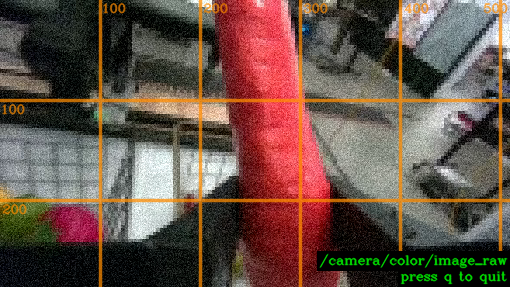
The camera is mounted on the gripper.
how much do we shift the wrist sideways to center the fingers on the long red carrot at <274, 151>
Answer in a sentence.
Laterally, the long red carrot at <274, 151> lies away from the gripper tips by 0.4 cm left.
